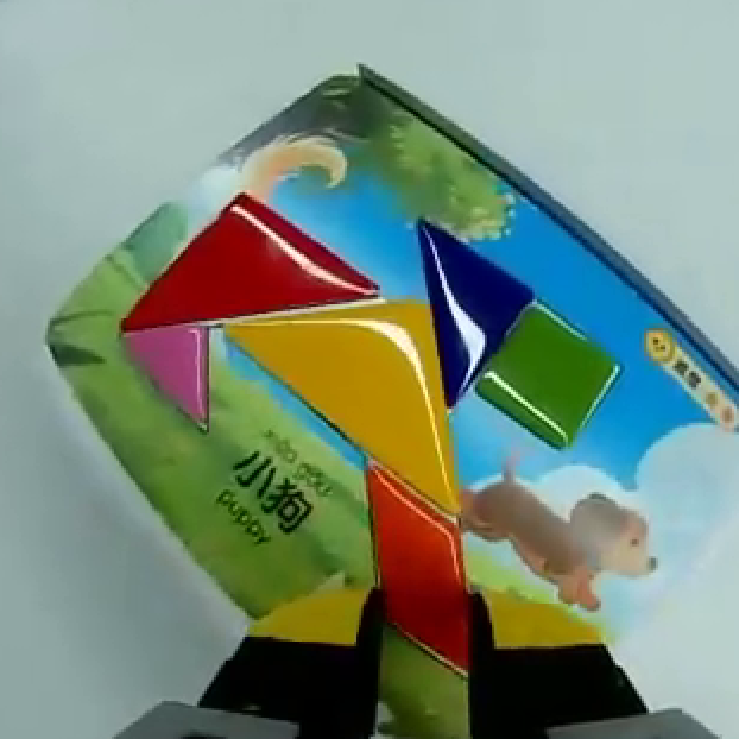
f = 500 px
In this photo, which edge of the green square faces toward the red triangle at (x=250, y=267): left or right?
left
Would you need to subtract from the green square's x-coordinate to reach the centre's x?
yes
